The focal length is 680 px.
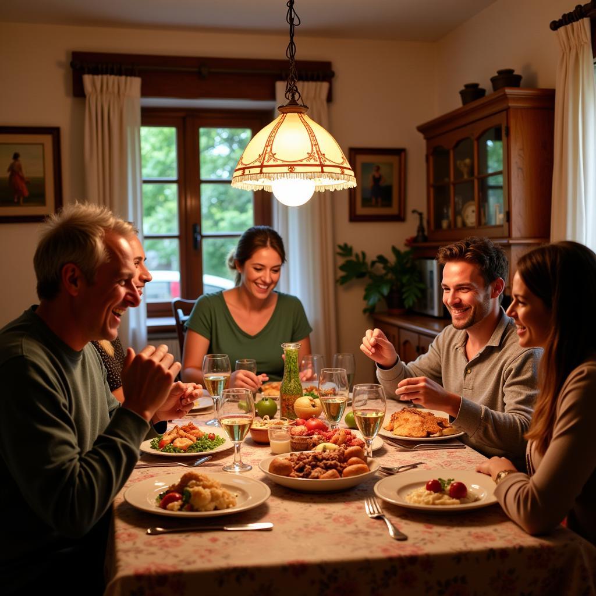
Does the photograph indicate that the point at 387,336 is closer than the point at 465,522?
No

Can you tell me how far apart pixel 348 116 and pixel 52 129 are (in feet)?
6.85

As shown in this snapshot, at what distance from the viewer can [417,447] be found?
1.88m

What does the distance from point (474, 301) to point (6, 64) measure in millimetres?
3696

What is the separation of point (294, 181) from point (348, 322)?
286cm

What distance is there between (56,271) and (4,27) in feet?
12.2

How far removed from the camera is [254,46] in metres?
4.79

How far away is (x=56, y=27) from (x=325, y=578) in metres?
4.36

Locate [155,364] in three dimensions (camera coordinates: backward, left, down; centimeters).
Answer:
(-144, 30, 14)

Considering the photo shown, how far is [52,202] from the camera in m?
4.57

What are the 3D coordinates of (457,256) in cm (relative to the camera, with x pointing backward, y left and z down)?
(-229, -54, -14)

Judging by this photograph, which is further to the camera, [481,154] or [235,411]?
[481,154]

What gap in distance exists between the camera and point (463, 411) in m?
1.80

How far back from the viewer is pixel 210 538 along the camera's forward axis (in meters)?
1.30

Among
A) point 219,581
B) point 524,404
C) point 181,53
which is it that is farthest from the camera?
point 181,53

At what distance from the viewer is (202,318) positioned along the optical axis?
317cm

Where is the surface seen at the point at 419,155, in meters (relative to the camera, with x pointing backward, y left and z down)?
(-5.18, -0.93, -1.09)

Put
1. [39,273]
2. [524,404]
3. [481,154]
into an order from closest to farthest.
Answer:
1. [39,273]
2. [524,404]
3. [481,154]

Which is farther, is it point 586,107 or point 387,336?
point 387,336

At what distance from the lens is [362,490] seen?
1.56 meters

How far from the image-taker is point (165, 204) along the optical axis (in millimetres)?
5012

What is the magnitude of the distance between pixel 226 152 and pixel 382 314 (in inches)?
66.3

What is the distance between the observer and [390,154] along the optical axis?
5.09m
